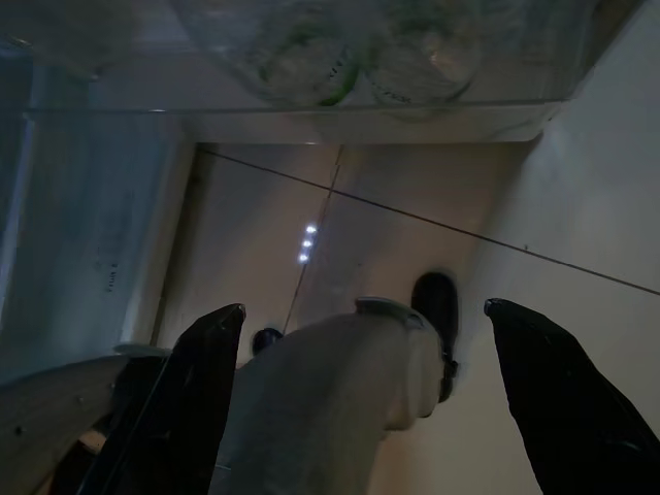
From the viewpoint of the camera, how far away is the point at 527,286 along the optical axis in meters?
0.60

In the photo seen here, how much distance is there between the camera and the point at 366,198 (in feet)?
2.24

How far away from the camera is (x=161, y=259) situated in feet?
2.49

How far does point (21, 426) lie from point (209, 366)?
0.36m

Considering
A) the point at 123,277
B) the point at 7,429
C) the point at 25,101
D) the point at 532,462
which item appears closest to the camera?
the point at 532,462

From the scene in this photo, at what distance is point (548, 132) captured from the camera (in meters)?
0.60

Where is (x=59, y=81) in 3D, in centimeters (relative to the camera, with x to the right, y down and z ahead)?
(-33.9, -19.8, 51.8)

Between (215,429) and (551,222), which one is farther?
(551,222)

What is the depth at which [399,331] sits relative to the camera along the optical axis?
0.31 metres

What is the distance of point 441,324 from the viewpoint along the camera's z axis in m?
0.62

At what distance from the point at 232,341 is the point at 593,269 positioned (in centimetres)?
61.5

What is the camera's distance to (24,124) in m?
0.50

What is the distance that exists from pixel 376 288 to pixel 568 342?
0.59 metres

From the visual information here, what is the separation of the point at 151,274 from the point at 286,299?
0.25 meters

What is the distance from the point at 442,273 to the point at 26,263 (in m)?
0.57

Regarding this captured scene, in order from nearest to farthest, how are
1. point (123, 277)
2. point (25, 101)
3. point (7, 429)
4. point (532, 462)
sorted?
point (532, 462) < point (7, 429) < point (25, 101) < point (123, 277)

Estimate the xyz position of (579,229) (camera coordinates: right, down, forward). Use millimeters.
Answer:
(350, -16, 584)

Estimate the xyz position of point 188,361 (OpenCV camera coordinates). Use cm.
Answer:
(-2.7, 2.3, 8.0)

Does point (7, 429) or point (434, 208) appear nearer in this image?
point (7, 429)

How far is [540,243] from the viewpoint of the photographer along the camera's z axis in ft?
1.97

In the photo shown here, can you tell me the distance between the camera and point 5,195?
49.6 cm

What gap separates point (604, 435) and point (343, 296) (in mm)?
629

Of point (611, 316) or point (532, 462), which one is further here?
point (611, 316)
